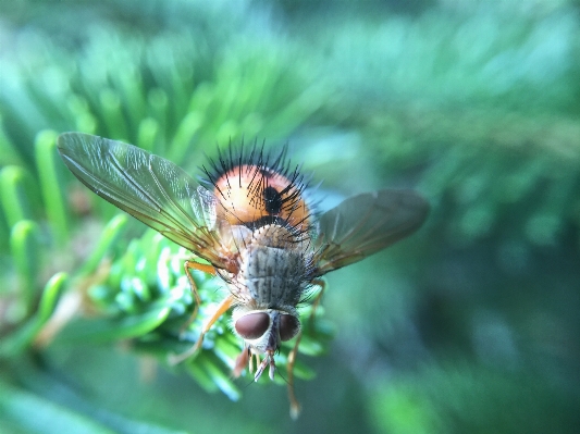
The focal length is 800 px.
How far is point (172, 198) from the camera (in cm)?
3.5
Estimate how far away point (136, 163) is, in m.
0.033
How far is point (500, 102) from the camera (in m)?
0.045
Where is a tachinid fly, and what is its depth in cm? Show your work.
Pixel: (247, 231)
Endpoints: (58, 146), (358, 260)
Size in the image = √((358 - 58)² + (260 - 146)²) = 321 px
Physical size ≈ 1.4 cm
Depth = focal length · physical size / size in the image = 800 · 1.4 / 321 = 3.5 cm
